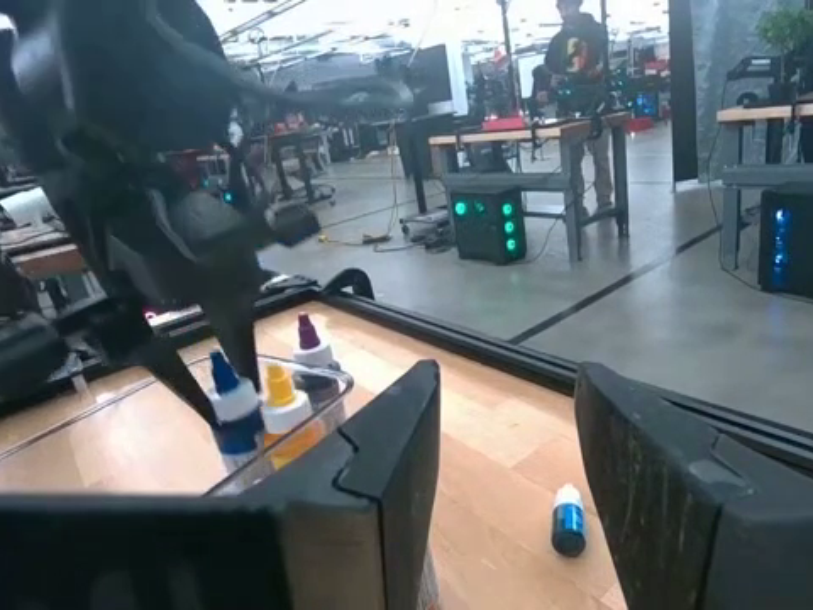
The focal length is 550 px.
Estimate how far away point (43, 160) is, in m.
0.254
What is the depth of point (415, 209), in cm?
503.9
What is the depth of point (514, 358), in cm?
51.4
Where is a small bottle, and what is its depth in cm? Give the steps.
Pixel: (568, 514)
Edge pixels: (569, 485), (569, 556)
Size in pixels = 556 - 485 = 71 px
Actual size: about 4.2 cm
Depth = focal length * actual size / size in pixels = 550 * 4.2 / 71 = 32.5 cm
